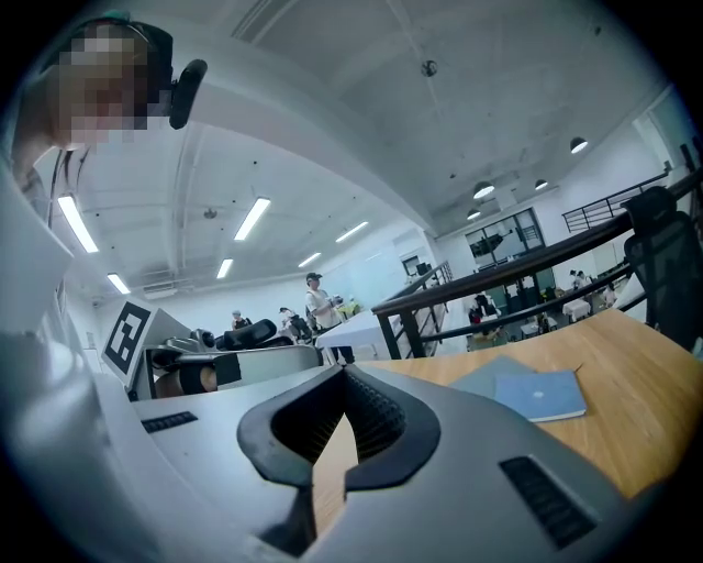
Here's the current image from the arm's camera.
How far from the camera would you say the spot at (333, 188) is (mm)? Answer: Approximately 3550 mm.
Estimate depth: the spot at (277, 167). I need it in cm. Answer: Estimated at 245.1 cm.
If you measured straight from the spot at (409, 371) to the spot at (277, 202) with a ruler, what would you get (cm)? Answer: I'd say 391.0 cm.
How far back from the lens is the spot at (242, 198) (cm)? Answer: Somewhere near 275.4 cm.
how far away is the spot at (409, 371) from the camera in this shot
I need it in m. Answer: That's 0.600 m.
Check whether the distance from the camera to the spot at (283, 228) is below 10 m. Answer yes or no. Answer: Yes
